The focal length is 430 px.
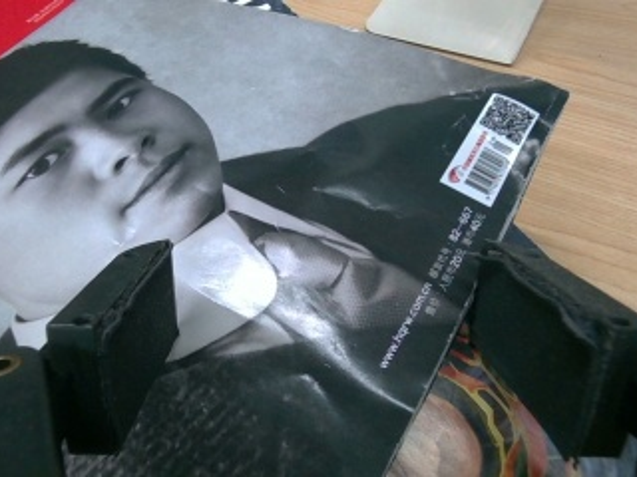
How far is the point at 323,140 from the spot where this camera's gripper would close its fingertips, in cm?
3.4

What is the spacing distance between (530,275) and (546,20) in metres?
0.217

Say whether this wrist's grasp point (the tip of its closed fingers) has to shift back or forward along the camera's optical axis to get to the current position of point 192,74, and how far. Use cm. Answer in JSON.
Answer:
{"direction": "forward", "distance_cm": 3.9}

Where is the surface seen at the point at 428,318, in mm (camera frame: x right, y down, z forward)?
(21, 16, 87)

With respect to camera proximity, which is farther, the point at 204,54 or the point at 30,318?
the point at 204,54

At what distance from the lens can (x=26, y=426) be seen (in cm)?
4.6

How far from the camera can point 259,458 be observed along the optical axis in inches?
2.95

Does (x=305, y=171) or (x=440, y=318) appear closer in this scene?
(x=440, y=318)

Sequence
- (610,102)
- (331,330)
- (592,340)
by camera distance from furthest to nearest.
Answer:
1. (610,102)
2. (331,330)
3. (592,340)

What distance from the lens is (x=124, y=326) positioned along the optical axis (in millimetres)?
66

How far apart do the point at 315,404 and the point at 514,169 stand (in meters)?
0.070

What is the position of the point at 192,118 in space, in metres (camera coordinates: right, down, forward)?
(-0.040, -0.038, 0.133)

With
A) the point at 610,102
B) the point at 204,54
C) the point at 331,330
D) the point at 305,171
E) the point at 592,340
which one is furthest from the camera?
the point at 610,102

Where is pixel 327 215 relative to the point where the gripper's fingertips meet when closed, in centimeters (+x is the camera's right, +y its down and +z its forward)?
(0.2, -1.2, -1.3)

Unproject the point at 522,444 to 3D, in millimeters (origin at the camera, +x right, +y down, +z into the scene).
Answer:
(38, 39, 83)

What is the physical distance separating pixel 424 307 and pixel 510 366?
18 mm

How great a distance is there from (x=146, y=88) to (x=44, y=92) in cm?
4.2

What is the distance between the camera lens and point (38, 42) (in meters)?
0.176

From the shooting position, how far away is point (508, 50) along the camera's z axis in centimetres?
22.5

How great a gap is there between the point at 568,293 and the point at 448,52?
194mm

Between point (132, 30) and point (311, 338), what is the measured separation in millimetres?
156

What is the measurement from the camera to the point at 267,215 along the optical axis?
0.101 metres

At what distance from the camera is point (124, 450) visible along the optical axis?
7.6cm

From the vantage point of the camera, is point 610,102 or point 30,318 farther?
point 610,102

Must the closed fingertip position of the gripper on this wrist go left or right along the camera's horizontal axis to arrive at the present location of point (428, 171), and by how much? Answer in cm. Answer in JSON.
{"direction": "right", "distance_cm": 2.6}

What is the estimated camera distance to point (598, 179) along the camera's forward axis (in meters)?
0.185

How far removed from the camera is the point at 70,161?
5.27 inches
